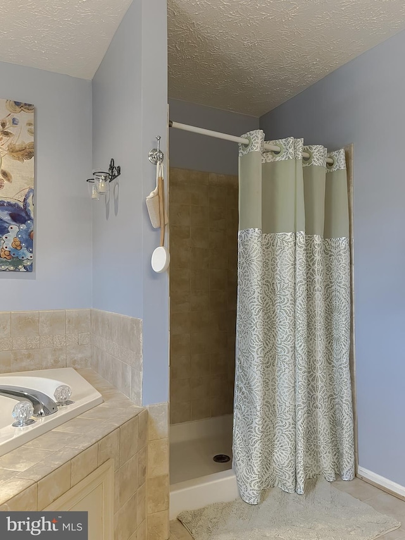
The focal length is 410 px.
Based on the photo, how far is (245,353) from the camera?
85.1 inches

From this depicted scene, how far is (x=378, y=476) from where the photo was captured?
2.22 m

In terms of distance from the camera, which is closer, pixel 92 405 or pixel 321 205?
pixel 92 405

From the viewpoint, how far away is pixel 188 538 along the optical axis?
1792mm

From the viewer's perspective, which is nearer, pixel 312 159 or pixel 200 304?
pixel 312 159

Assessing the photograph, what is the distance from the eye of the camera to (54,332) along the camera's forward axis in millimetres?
2436

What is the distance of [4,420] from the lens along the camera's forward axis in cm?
184

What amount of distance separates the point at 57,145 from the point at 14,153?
250 mm

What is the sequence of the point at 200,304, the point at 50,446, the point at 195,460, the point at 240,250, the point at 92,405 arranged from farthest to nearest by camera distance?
1. the point at 200,304
2. the point at 195,460
3. the point at 240,250
4. the point at 92,405
5. the point at 50,446

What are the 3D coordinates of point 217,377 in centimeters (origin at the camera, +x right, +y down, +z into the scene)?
(11, 83, 318)

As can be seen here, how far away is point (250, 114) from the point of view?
329 centimetres

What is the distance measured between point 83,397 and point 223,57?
202cm

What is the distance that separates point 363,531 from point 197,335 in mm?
1611

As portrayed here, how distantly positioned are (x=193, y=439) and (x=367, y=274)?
1.70 meters

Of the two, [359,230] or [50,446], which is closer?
[50,446]

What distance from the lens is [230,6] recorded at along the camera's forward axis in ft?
6.35

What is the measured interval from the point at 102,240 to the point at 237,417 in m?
1.21

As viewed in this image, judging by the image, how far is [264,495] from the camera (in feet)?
6.93

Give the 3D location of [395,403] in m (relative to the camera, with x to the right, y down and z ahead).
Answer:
(1.00, 0.69, 2.14)

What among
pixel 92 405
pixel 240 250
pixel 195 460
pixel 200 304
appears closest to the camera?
pixel 92 405

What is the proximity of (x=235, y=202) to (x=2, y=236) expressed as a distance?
1698 mm

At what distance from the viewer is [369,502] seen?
206 cm

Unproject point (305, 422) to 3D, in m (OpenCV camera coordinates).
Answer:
(0.55, 0.82, 2.21)
